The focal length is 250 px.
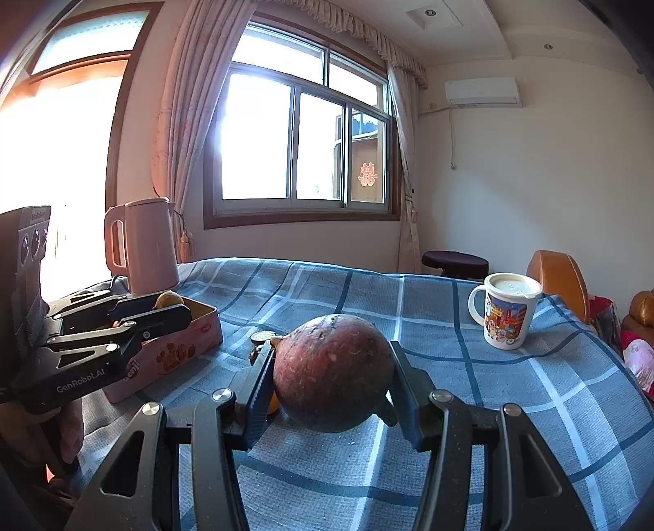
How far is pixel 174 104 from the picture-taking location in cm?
80.4

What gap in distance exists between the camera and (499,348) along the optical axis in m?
0.310

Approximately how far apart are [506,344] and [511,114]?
98.58 inches

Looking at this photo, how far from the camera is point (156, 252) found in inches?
18.71

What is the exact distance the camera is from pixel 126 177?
2.744ft

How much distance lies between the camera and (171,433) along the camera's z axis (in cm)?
5.9

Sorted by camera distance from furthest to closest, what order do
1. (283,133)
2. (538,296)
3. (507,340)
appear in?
(283,133)
(507,340)
(538,296)

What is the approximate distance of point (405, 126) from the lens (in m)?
1.978

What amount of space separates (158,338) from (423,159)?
9.111ft

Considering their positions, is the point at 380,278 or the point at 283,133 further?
the point at 283,133

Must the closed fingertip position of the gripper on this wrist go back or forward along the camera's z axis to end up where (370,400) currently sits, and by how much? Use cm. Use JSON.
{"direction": "back", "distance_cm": 4.9}

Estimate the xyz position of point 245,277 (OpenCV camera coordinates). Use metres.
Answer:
(-0.187, -0.009, 0.532)

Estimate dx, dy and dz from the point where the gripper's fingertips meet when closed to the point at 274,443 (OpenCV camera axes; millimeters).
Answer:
(-48, 99, 45)

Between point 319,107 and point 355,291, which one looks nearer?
point 355,291

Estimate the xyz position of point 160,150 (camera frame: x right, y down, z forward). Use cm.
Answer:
(-80.0, -61.9, 86.0)

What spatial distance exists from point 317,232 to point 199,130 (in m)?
1.052

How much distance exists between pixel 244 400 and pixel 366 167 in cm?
235.6

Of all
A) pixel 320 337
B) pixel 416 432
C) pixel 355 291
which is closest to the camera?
pixel 416 432

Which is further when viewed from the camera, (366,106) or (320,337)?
(366,106)

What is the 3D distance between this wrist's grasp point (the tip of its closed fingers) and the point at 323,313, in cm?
29.4

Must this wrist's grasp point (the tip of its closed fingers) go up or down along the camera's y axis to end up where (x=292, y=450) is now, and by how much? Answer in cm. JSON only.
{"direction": "down", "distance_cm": 10.0}

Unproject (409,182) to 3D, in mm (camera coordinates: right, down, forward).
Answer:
(786, -976, 2252)

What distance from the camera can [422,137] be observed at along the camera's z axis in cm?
226.7

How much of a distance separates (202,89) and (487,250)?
2.547 meters

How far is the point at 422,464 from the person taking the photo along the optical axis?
15.0 centimetres

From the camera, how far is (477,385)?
0.787 ft

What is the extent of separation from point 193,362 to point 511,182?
254.4cm
